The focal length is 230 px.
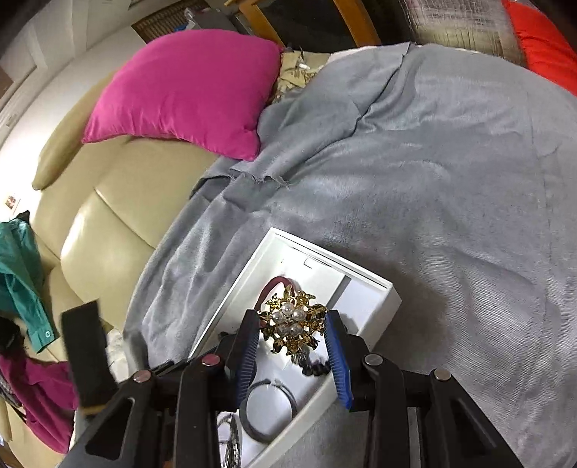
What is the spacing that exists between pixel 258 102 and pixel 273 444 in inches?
19.27

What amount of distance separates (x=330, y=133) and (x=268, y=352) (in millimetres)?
336

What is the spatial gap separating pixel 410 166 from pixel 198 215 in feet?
1.136

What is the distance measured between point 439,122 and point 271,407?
0.450m

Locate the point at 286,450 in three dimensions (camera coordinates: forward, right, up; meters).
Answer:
(0.134, -0.002, -0.184)

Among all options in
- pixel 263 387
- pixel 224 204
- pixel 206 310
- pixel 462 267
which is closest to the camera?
pixel 462 267

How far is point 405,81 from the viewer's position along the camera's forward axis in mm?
315

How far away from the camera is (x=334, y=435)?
130mm

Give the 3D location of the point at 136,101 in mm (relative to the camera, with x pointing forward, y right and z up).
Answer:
(299, -265, 242)

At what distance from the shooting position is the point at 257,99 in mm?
392

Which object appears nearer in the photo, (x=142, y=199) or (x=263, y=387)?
(x=263, y=387)

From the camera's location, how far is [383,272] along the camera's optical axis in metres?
0.195

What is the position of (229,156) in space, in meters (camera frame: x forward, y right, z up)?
(0.373, -0.099, 0.133)

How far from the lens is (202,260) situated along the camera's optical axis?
1.127ft

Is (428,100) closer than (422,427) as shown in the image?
No

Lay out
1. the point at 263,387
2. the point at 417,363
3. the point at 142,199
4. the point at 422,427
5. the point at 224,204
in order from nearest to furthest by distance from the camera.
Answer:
the point at 422,427 < the point at 417,363 < the point at 263,387 < the point at 224,204 < the point at 142,199

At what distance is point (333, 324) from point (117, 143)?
617mm

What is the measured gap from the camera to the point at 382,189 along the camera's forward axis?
252mm

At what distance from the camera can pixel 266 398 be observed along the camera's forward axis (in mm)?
175

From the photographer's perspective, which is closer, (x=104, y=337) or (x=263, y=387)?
(x=104, y=337)

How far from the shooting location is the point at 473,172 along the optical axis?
20.8 centimetres

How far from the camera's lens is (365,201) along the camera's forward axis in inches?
9.97

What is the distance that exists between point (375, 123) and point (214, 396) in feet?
1.383
